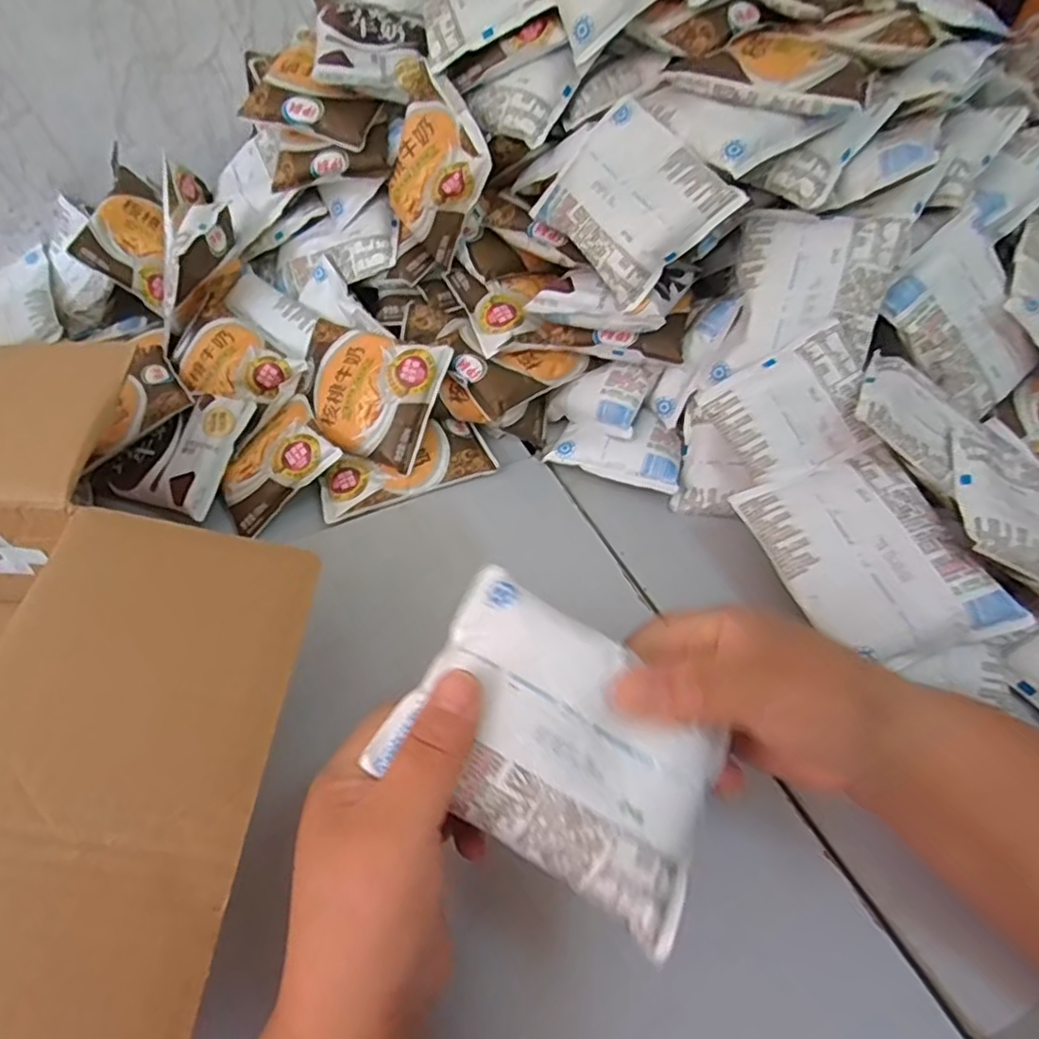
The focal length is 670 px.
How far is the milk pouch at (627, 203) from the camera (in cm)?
45.0
